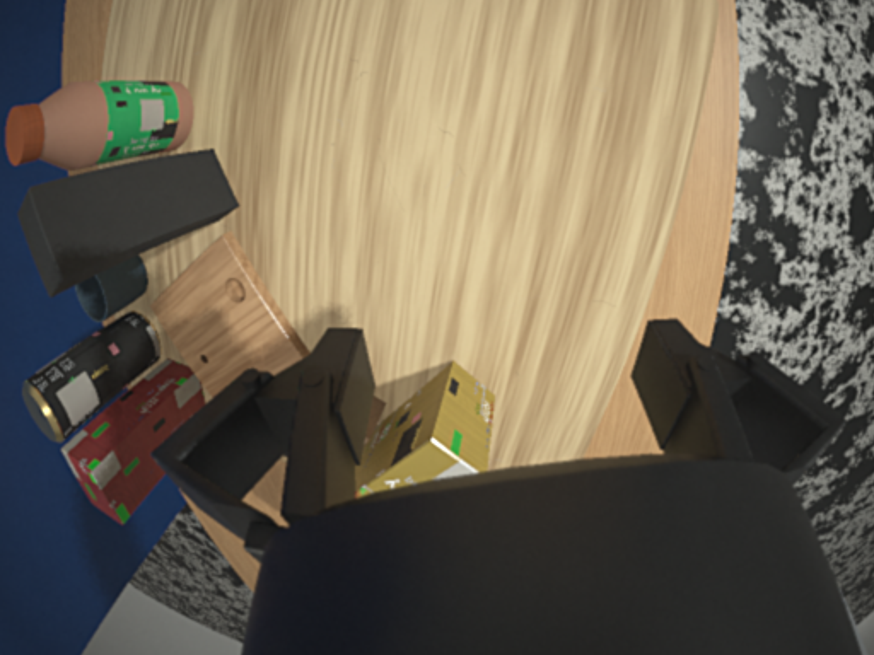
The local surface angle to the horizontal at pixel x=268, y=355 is 0 deg.
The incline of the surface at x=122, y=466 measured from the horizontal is 90 deg.
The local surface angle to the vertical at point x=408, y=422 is 0 deg.
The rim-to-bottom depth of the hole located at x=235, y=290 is 0.4 in.
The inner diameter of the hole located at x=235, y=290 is 0.7 in.
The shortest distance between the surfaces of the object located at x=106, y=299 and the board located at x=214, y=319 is 0.6 in.
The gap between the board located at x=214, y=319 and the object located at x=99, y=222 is 0.4 in.
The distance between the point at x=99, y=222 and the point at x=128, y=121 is 2.9 in.
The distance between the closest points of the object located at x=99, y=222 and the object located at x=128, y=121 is 0.7 in.
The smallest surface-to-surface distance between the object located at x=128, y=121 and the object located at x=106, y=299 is 3.6 in.
